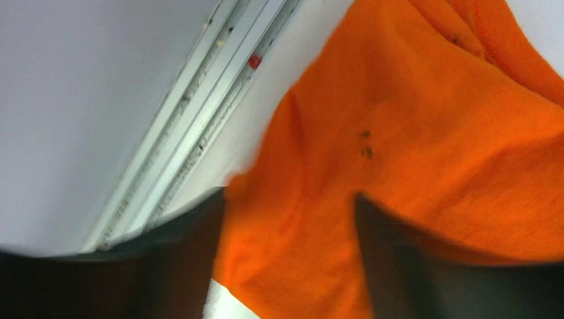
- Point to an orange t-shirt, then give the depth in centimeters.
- [412, 119], 15.7 cm
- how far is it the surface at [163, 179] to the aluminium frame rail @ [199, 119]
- 5.2 cm
